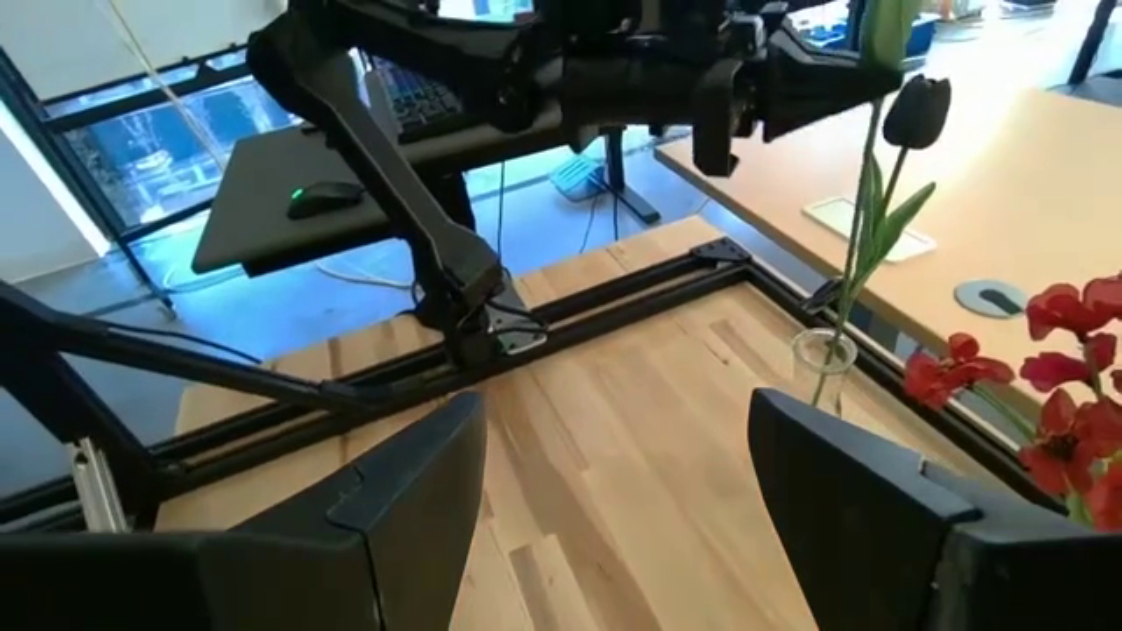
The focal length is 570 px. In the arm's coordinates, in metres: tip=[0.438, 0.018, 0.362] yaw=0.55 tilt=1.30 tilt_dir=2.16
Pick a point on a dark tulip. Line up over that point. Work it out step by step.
Dark tulip: at (917, 114)
Where the gripper would land: below the image
Offset right in the image ≈ 0.182 m
Offset up in the image ≈ 0.252 m
Image right, in the arm's axes = (cos(yaw), sin(yaw)) = (cos(0.55), sin(0.55)) = (0.853, 0.523)
Image up, in the arm's axes = (-sin(yaw), cos(yaw)) = (-0.523, 0.853)
Move = offset right × image right + offset up × image up = 0.182 × (0.853, 0.523) + 0.252 × (-0.523, 0.853) = (0.023, 0.310) m
Goal = tip + move = (0.438, 0.018) + (0.023, 0.310) = (0.461, 0.328) m
Distance to move = √(0.023² + 0.310²) = 0.311 m
Lined up already (within 0.02 m)? 0.311 ≥ 0.02, so no
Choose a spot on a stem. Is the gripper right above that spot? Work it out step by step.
Stem: at (831, 349)
Where the gripper would land: below the image
Offset right in the image ≈ 0.157 m
Offset up in the image ≈ 0.263 m
Image right, in the arm's axes = (cos(yaw), sin(yaw)) = (cos(0.55), sin(0.55)) = (0.853, 0.523)
Image up, in the arm's axes = (-sin(yaw), cos(yaw)) = (-0.523, 0.853)
Move = offset right × image right + offset up × image up = 0.157 × (0.853, 0.523) + 0.263 × (-0.523, 0.853) = (-0.004, 0.306) m
Goal = tip + move = (0.438, 0.018) + (-0.004, 0.306) = (0.434, 0.324) m
Distance to move = √((-0.004)² + 0.306²) = 0.306 m
Lined up (within 0.02 m)? 0.306 ≥ 0.02, so no
